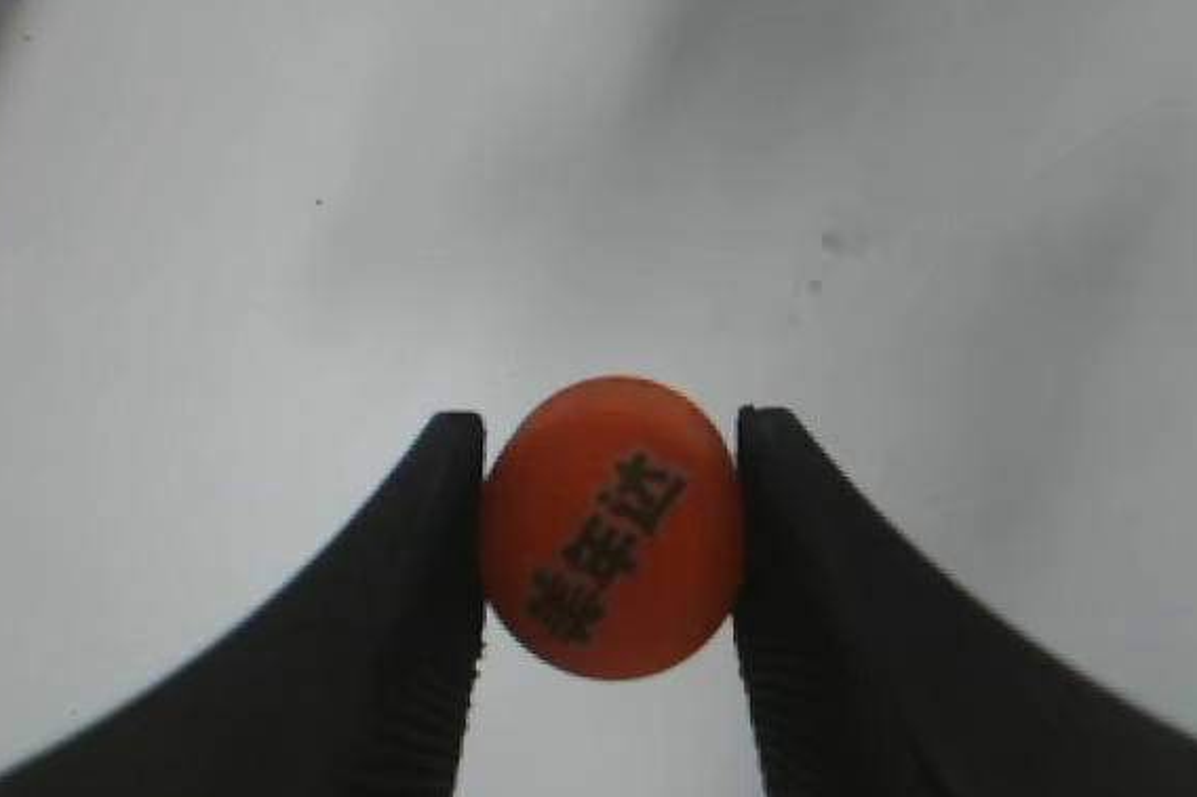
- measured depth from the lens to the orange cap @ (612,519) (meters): 0.099
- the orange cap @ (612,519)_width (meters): 0.026
